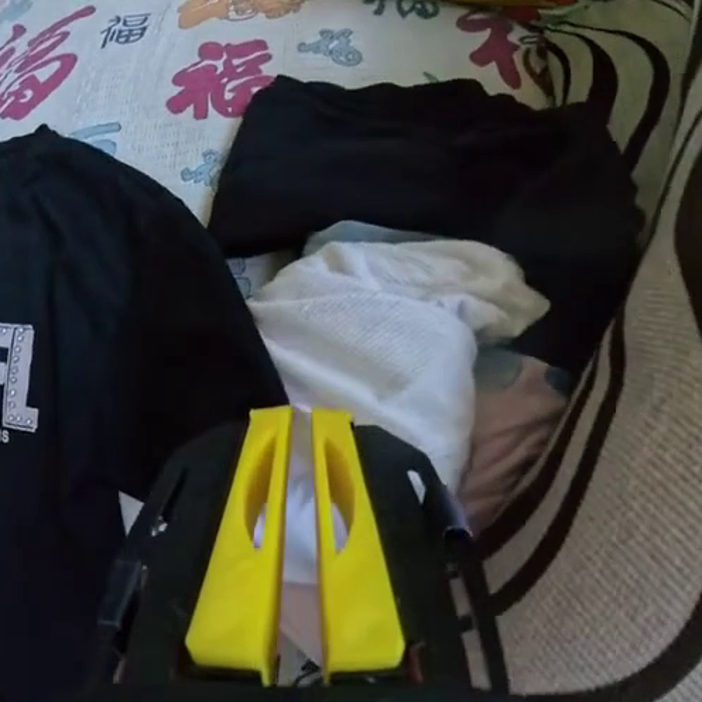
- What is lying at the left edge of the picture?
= A dark shirt with pale lettering
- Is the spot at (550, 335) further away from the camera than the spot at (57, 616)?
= nope
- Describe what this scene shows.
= Several pieces of clothing and fabric, in dark, white and pinkish tones, lie on a light cover printed with colourful Chinese characters. A patterned beige surface with dark curving stripes rises along the right side. A black gripper with yellow fingers reaches in from the bottom.
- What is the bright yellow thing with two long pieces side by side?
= The gripper's fingers
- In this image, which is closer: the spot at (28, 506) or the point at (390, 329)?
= point at (390, 329)
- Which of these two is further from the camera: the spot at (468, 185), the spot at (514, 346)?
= spot at (468, 185)
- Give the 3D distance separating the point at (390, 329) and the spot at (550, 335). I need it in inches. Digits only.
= 3.4
